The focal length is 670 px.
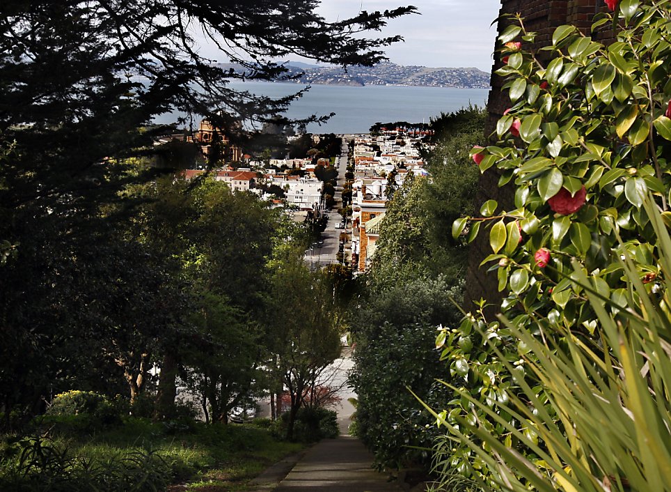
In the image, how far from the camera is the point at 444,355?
116 inches

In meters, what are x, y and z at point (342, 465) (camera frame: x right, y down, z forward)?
(0.12, 4.12, 12.49)

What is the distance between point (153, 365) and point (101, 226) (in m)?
8.74

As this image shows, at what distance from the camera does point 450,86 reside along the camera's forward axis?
13.7 metres

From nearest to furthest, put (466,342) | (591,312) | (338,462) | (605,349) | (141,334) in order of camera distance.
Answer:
(605,349)
(591,312)
(466,342)
(141,334)
(338,462)

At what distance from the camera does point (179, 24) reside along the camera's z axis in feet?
19.2

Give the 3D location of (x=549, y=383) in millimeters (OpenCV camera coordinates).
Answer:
(370, 238, 1151)

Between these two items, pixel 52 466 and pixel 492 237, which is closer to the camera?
pixel 492 237

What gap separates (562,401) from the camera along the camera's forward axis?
1.01 metres

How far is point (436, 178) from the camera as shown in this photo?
1942 cm

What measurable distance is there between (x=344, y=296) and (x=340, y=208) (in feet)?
99.2

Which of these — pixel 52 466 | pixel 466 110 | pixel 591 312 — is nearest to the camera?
pixel 591 312

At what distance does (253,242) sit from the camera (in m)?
18.1

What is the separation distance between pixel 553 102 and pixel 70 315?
599 centimetres

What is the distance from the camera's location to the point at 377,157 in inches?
1983

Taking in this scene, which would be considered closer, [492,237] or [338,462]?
[492,237]

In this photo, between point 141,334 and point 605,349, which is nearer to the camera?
point 605,349

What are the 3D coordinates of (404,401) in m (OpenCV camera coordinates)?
(0.88, 2.00, 8.59)

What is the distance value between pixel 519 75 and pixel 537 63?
127 millimetres

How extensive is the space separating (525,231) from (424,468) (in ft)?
23.7

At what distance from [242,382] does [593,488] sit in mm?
16781

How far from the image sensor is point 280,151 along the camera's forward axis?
21.0ft

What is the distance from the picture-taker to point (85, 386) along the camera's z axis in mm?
7844
